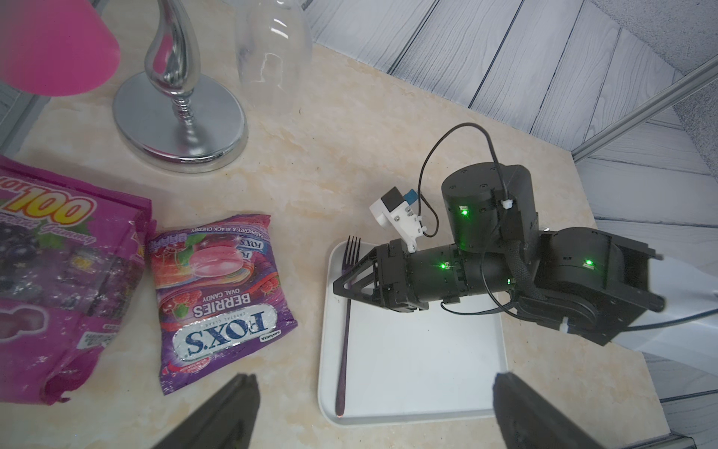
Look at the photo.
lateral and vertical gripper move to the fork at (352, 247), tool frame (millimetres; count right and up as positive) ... [-19, -92]
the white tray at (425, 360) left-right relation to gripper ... right
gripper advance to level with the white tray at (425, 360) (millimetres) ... 182
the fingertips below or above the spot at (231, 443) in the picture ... above
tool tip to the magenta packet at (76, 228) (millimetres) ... 283
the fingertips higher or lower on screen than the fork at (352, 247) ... lower
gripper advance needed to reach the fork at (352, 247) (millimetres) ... 261
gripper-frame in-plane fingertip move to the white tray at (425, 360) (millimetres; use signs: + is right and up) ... [83, -221]
